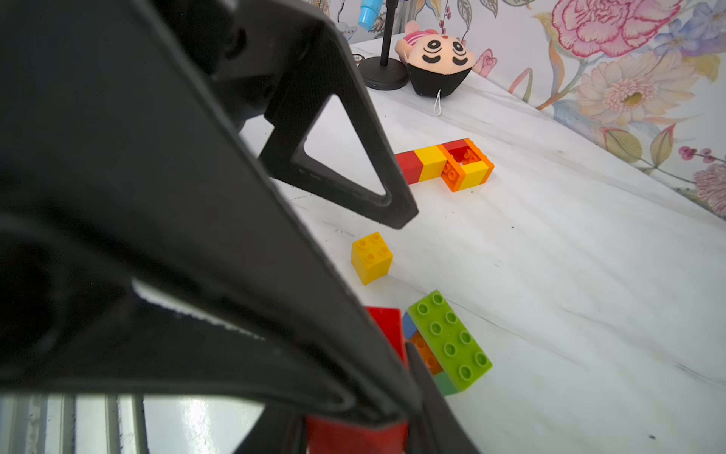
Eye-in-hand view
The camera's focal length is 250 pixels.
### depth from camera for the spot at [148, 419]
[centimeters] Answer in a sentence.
The camera is separated from the spot at [148, 419] by 20.5 centimeters.

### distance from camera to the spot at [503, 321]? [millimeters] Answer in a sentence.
The distance between the lens and the spot at [503, 321] is 265 millimeters.

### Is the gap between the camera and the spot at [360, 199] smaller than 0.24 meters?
yes

